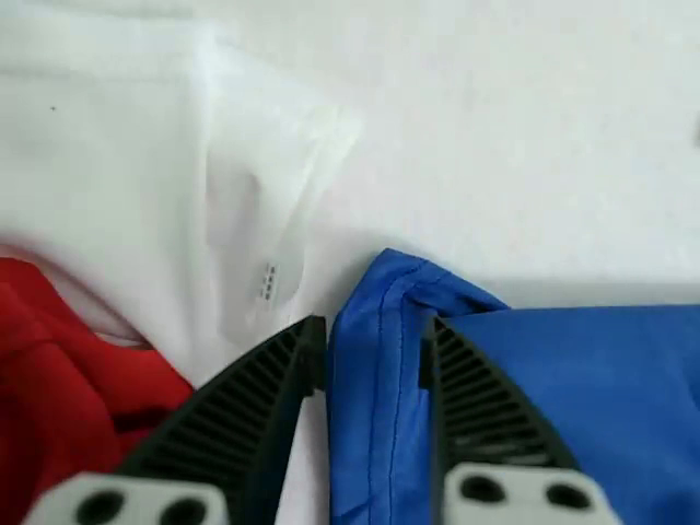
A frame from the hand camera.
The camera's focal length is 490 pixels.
Q: How far away from the viewer does the spot at (419, 104) sit in cm? Just the number.
A: 15.0
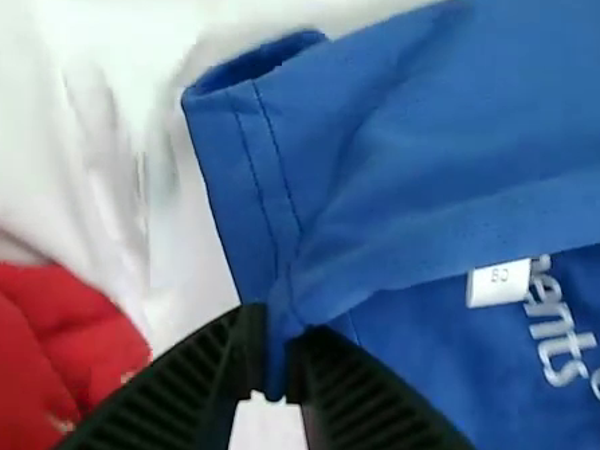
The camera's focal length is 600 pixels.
Q: How far away from the viewer does the spot at (87, 265) sit in cm? Just the number.
A: 18.6
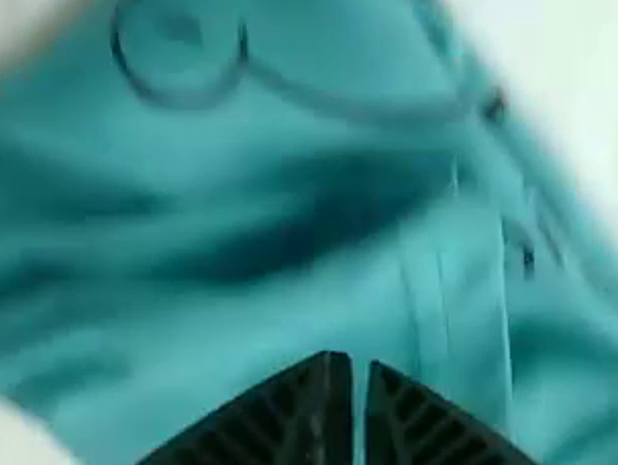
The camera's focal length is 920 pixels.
Q: How far away from the viewer does the spot at (541, 317) sit in cm? Just the number.
A: 19.1
